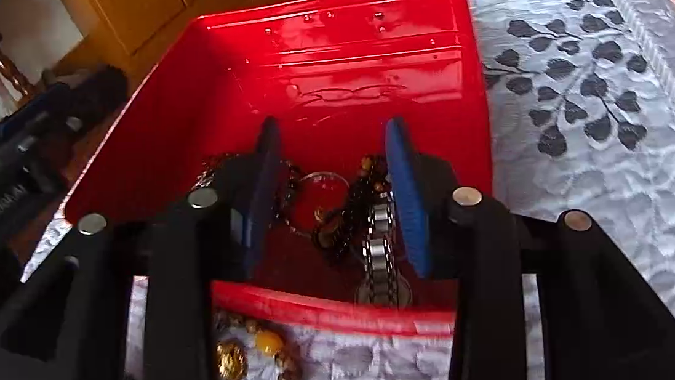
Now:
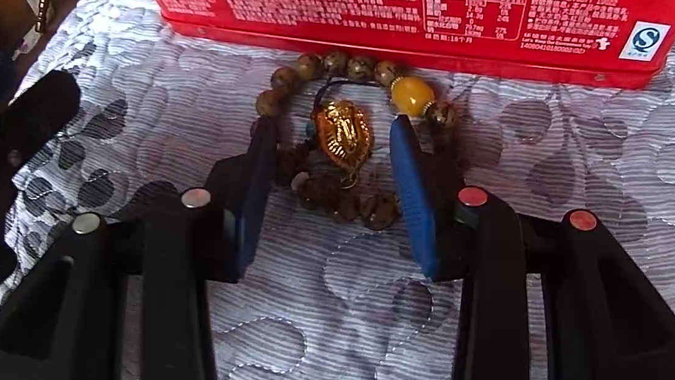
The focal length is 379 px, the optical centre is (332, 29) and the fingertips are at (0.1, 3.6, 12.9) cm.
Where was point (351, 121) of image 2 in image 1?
[231, 355]
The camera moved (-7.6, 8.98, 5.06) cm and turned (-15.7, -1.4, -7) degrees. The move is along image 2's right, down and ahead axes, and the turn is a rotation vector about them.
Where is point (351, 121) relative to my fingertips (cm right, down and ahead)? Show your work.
In image 1: (231, 355)
Lens distortion: too large to triangulate
Depth ~ 13.2 cm
Right of the camera = (x - centre x) * depth / focal length = (351 - 332) * 13.2 / 379 = 0.7 cm
Down from the camera = (y - centre y) * depth / focal length = (121 - 29) * 13.2 / 379 = 3.2 cm
Offset = (right, down, depth) - fingertips = (0.7, 3.2, 13.2) - (0.1, 3.6, 12.9) = (0.6, -0.4, 0.3) cm
Is that point where the fingertips would close? yes
